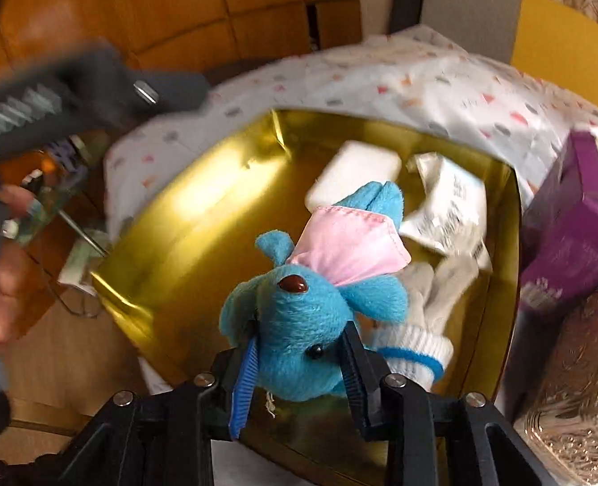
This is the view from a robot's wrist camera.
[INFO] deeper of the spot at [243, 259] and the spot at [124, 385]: the spot at [124, 385]
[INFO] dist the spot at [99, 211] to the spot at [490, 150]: 115.5 centimeters
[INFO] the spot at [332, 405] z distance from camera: 14.5 centimeters
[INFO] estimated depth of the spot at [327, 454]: 12.6 centimeters
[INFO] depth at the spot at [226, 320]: 13.0 centimeters
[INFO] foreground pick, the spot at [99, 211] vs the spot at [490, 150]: the spot at [490, 150]
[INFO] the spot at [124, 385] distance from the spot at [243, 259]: 85.0 centimeters
